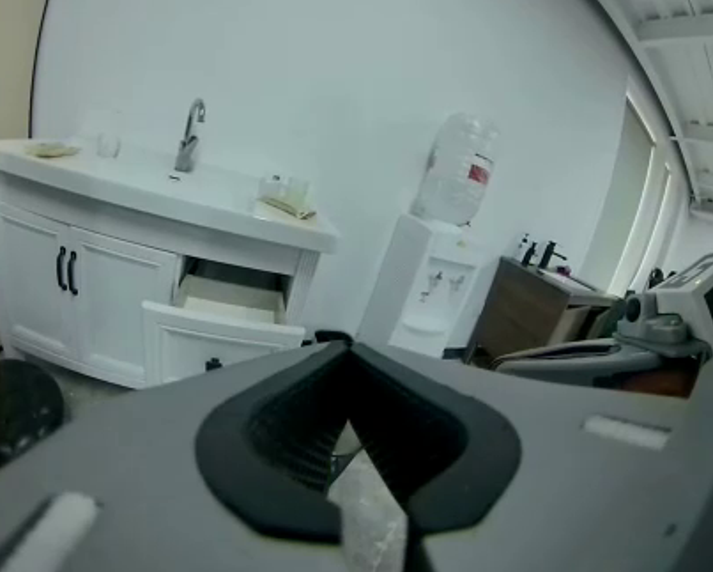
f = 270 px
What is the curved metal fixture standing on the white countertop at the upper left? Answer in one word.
Faucet
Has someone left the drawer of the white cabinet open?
Yes, the drawer has been pulled out.
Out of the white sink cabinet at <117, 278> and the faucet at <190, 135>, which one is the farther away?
the faucet
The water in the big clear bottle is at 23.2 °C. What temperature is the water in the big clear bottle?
The water in the bottle is at 23.2 °C.
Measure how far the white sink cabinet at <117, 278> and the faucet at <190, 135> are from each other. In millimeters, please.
534 mm
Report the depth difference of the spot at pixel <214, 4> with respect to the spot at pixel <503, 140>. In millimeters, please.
-614 mm
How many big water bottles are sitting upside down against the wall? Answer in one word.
One
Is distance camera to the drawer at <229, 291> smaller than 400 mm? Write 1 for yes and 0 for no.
0
